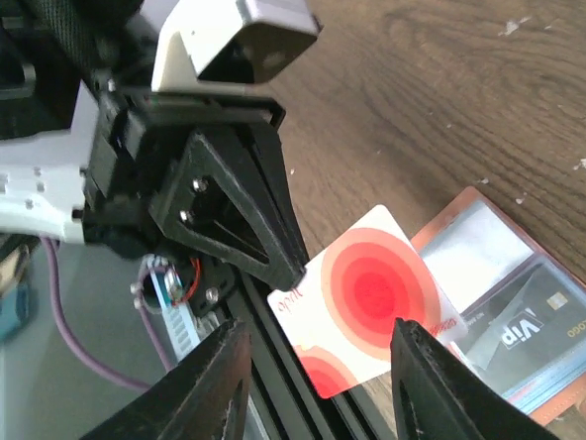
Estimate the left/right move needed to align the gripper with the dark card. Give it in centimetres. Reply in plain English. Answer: The arm's lateral step to align the jaws with the dark card is 15.0 cm to the right.
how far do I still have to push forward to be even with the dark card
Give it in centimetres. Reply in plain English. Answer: The forward distance from the fingertips along the gripper's pointing direction to the dark card is 14.0 cm.
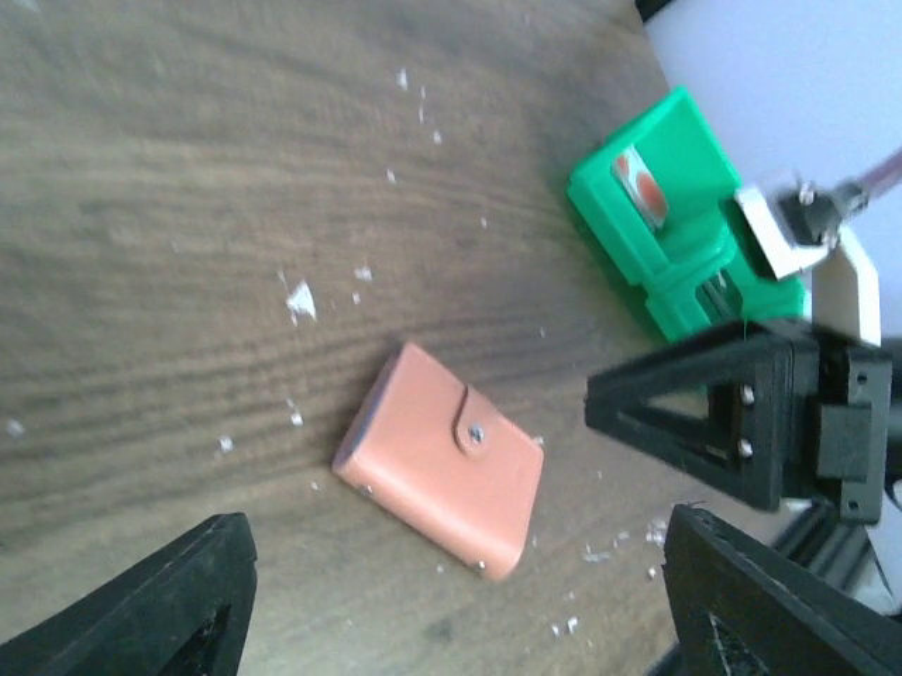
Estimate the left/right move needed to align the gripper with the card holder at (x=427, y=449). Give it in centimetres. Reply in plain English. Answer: The arm's lateral step to align the jaws with the card holder is 1.4 cm to the left.
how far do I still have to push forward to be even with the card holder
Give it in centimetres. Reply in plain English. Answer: The forward distance from the fingertips along the gripper's pointing direction to the card holder is 14.5 cm.
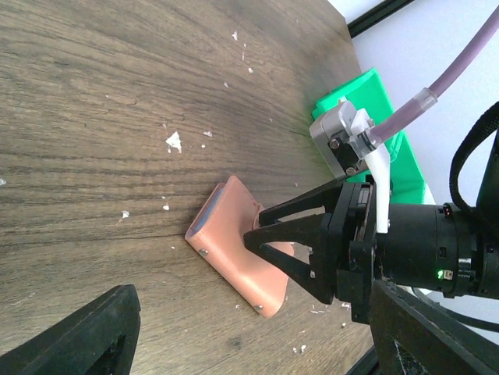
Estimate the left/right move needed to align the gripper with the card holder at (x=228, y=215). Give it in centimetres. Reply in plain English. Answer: The arm's lateral step to align the jaws with the card holder is 2.1 cm to the left.
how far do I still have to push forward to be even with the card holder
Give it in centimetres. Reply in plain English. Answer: The forward distance from the fingertips along the gripper's pointing direction to the card holder is 14.7 cm.
